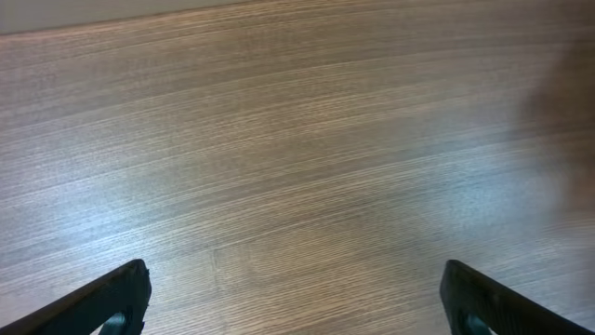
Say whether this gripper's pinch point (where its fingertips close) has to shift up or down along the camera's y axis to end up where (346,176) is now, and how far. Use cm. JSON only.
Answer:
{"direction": "up", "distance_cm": 2.4}

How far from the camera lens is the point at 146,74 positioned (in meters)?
0.347

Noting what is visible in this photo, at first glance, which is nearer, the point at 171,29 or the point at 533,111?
the point at 171,29

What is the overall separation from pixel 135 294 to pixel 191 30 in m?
0.348

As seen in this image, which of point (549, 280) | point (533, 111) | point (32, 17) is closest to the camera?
point (32, 17)

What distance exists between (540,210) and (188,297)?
431mm

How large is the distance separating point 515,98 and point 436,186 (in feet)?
0.546

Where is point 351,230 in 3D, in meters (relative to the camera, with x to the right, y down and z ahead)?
(0.062, 0.071, 0.345)

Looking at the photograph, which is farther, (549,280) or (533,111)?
(533,111)

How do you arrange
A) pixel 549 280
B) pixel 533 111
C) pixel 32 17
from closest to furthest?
pixel 32 17, pixel 549 280, pixel 533 111

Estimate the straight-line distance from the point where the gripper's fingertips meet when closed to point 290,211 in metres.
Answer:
0.247

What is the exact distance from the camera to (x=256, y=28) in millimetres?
368

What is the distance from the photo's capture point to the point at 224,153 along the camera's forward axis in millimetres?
343

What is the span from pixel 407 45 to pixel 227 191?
0.290m

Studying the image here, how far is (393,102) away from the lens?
0.372 meters

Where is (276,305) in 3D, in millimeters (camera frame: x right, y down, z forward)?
(-23, 149, 326)

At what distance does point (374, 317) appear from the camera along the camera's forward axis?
334mm

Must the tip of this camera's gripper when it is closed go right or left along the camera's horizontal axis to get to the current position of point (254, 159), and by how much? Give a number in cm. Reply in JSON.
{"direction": "left", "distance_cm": 4.9}

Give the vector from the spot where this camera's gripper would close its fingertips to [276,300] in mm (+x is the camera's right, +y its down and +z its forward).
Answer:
(-22, 109, 231)

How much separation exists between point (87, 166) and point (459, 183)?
0.429 meters

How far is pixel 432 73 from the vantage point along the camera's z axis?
38.4 centimetres

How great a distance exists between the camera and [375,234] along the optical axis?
0.347 m

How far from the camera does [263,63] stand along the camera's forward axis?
362 mm

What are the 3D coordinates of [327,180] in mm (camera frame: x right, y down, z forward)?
(35, 14, 350)

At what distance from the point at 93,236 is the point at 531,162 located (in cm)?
52.5

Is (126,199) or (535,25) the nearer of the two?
(126,199)

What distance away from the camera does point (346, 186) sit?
0.352m
